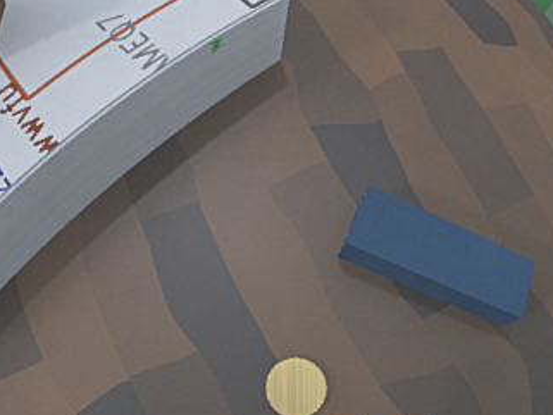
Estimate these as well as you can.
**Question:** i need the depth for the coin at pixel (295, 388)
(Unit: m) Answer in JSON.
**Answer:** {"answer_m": 0.132}

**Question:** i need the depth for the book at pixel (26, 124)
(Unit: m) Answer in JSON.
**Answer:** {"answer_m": 0.124}

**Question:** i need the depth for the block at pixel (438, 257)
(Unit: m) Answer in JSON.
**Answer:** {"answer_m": 0.138}

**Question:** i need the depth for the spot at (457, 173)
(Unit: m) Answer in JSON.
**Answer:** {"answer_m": 0.166}

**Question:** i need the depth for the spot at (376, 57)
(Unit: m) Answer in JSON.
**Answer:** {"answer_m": 0.185}

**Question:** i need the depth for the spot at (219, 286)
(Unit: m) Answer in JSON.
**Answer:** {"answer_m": 0.145}

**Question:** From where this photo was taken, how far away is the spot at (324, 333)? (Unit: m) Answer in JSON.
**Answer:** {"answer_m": 0.141}

